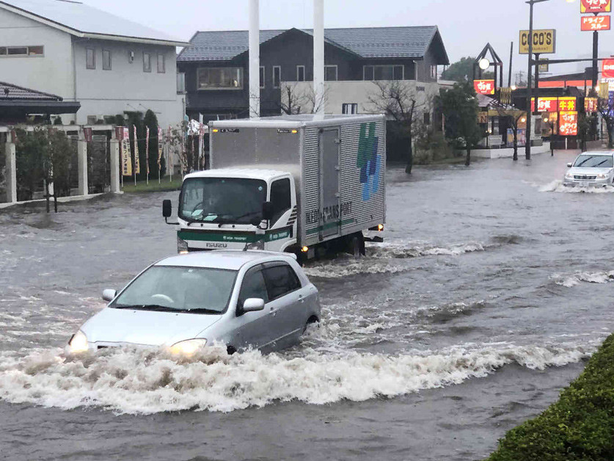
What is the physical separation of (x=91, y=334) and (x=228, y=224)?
24.3ft

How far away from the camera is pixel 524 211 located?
35419 mm

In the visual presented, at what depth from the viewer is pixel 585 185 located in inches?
1612

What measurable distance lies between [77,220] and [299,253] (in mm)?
13789

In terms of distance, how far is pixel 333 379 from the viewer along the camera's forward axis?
11.5 m

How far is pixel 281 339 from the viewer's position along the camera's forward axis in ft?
41.3

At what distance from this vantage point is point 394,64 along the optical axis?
70.3m

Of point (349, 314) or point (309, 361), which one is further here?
point (349, 314)

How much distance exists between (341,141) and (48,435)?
1243 cm

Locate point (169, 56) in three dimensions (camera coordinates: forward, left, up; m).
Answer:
(55.93, 7.20, 9.09)

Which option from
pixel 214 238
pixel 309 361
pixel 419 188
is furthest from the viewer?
pixel 419 188

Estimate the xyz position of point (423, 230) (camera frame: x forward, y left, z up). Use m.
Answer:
(30.33, -3.30, 0.01)

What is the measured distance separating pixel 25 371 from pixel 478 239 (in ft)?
58.9

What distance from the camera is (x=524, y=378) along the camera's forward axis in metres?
12.5

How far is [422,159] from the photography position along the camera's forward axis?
67.1m

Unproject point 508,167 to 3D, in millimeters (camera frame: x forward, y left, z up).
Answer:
(62676, -11793, 3709)

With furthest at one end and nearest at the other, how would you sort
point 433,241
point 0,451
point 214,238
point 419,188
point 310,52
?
point 310,52, point 419,188, point 433,241, point 214,238, point 0,451

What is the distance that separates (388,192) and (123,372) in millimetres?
32991

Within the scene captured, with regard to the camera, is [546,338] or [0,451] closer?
[0,451]

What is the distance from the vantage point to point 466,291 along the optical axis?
63.9 ft

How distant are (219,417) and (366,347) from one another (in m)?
4.38

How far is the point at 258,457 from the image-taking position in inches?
357
